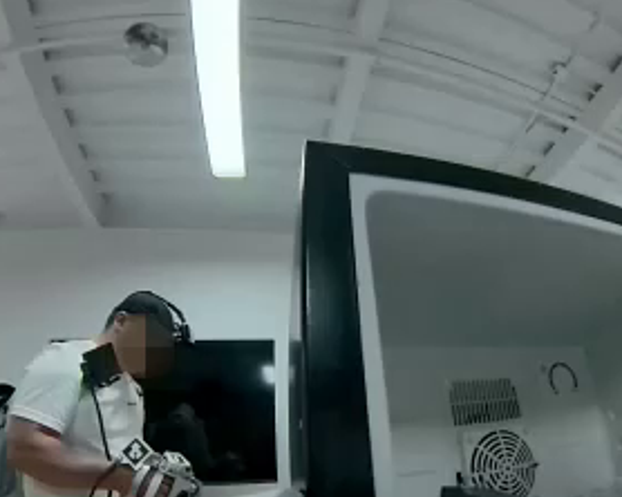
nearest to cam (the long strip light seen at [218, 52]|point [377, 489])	Point [377, 489].
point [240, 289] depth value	2.4 m.
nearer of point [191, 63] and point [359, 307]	Point [359, 307].
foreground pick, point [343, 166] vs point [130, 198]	Point [343, 166].
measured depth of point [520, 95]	1.8 m.
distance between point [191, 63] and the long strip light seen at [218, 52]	0.5 m.
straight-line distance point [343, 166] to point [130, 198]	2.8 m.
